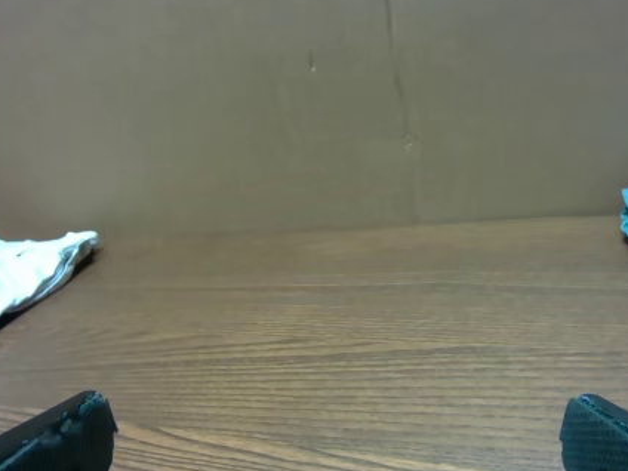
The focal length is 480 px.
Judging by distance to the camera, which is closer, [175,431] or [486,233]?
[175,431]

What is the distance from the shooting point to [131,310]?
1.915 ft

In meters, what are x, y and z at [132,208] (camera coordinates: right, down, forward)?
(-0.294, -0.044, 0.795)

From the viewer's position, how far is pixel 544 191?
565mm

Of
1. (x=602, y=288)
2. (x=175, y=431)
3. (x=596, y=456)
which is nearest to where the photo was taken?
(x=596, y=456)

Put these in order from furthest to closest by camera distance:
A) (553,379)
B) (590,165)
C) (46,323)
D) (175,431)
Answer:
1. (46,323)
2. (590,165)
3. (175,431)
4. (553,379)

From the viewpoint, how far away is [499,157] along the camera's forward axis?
56.2 centimetres

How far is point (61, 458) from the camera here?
3.12 inches

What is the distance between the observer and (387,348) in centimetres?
41.4

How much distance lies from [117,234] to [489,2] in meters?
0.670

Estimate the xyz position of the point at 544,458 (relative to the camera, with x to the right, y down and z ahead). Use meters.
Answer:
(0.142, 0.137, 0.284)

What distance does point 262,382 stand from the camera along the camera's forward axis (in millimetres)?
408

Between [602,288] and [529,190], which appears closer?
[602,288]

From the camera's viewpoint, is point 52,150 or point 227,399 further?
point 52,150

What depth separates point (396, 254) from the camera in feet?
1.881

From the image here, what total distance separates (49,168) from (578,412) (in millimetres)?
886

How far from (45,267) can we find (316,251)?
0.387 meters

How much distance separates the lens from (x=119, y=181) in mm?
776

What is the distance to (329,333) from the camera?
45.1 cm

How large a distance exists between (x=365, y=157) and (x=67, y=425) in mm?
562

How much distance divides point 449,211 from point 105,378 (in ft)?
1.435

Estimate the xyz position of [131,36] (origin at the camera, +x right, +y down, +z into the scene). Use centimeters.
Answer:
(-23.8, -26.0, 64.0)

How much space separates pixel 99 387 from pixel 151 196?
381 mm
